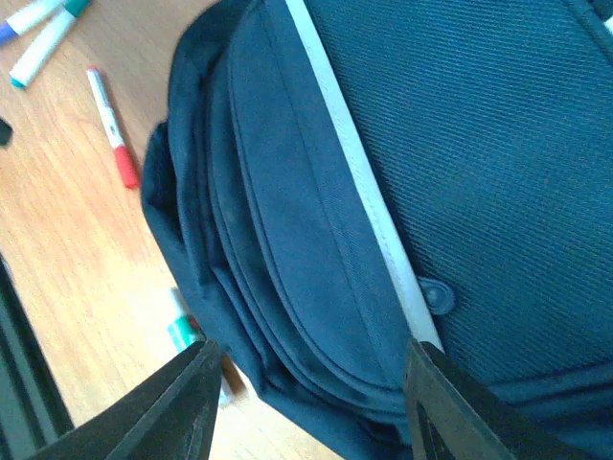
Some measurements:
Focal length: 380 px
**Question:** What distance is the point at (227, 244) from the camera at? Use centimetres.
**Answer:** About 19.5 centimetres

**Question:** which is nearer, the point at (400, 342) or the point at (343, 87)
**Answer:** The point at (400, 342)

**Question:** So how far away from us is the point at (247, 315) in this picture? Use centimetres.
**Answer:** About 18.3 centimetres

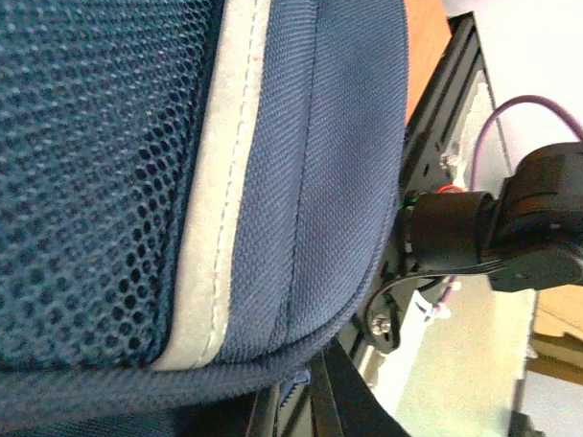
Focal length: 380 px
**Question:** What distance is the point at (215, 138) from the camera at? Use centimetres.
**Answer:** About 6.8 centimetres

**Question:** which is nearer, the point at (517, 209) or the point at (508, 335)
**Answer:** The point at (517, 209)

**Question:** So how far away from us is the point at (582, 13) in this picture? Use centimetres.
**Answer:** About 40.9 centimetres

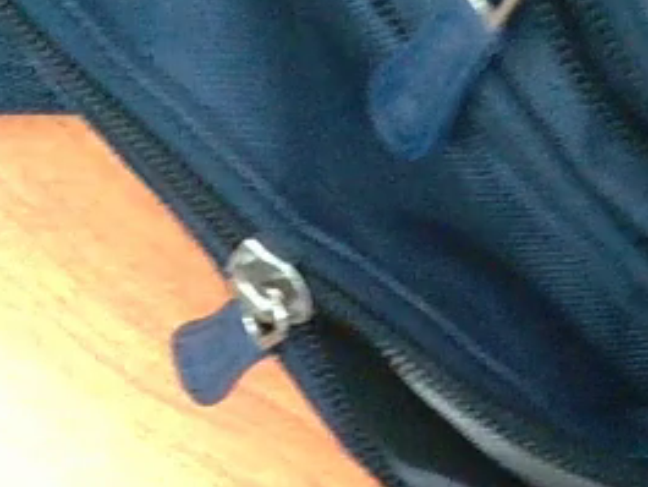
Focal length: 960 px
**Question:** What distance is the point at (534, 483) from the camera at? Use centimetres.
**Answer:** About 14.3 centimetres

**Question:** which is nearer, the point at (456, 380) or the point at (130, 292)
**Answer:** The point at (456, 380)

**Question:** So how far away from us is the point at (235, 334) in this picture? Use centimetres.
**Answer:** About 14.3 centimetres

